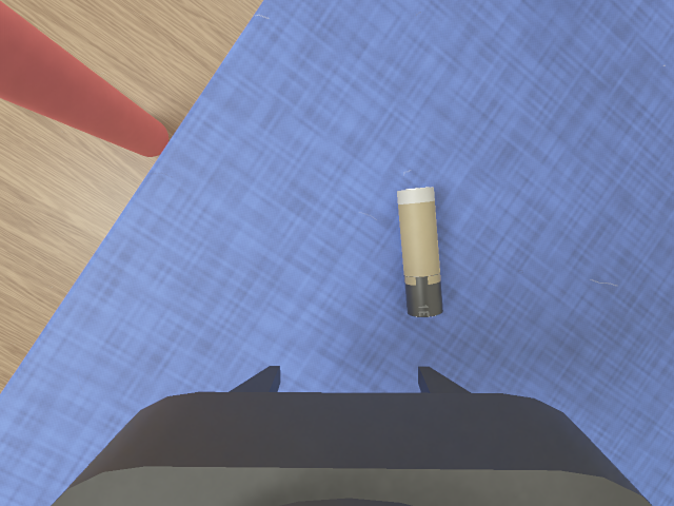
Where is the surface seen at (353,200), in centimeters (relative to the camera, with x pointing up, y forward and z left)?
(2.1, 16.9, -0.7)

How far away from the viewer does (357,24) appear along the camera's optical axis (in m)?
0.163

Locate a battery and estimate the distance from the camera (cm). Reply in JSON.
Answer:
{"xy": [420, 252], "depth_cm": 16.1}

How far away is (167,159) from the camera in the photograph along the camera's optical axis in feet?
0.516

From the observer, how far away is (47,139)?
0.967 m

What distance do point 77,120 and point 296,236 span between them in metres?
0.587

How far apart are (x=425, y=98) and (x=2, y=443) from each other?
0.689 ft

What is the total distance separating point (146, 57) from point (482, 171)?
1036mm

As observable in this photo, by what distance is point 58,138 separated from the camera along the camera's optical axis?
0.970 m

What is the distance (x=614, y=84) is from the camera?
181 millimetres

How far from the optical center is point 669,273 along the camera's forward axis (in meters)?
0.195

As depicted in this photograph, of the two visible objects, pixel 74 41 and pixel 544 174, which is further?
pixel 74 41

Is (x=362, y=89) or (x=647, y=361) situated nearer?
(x=362, y=89)

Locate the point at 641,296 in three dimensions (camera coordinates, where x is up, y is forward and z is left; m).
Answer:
(-0.020, 0.194, -0.140)

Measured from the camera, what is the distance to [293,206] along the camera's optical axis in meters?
0.166

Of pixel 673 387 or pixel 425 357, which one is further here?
pixel 673 387

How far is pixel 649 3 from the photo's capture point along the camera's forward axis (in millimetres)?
179

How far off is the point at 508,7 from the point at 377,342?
0.146m
